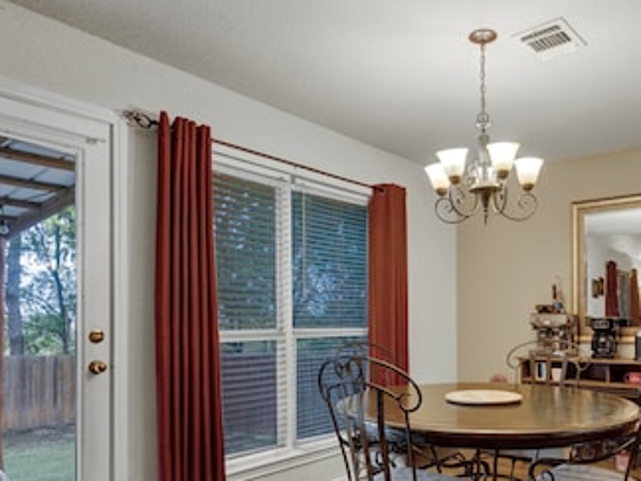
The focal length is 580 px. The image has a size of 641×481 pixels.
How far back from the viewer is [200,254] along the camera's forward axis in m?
3.10

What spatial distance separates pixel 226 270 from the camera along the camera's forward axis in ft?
11.2

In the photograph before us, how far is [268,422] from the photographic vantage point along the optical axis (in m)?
3.54

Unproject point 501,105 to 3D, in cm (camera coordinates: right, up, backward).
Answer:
(111, 81, -347)

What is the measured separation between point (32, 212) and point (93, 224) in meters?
0.24

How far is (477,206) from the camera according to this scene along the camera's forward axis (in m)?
4.69

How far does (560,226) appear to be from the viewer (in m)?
4.39

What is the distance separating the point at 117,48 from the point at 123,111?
0.97ft

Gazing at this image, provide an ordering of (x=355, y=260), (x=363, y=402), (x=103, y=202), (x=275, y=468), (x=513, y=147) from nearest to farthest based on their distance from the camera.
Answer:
1. (x=363, y=402)
2. (x=513, y=147)
3. (x=103, y=202)
4. (x=275, y=468)
5. (x=355, y=260)

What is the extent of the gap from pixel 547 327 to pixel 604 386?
0.62 m

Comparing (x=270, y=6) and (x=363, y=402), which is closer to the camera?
(x=363, y=402)

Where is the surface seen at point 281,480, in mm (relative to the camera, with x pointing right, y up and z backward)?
(-227, -1469, -3471)

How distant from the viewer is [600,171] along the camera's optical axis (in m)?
4.22

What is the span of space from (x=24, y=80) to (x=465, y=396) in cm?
231

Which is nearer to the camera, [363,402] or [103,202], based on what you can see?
[363,402]

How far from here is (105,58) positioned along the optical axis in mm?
3021

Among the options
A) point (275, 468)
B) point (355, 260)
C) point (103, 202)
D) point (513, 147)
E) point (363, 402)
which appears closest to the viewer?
point (363, 402)

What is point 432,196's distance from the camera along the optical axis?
492cm

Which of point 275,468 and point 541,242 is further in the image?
point 541,242

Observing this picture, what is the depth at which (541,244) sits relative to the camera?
14.8 feet

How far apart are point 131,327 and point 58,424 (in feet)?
1.71

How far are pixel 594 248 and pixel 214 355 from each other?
9.60 ft

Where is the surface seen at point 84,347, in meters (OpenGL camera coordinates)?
(-1.04, -0.50, -2.79)
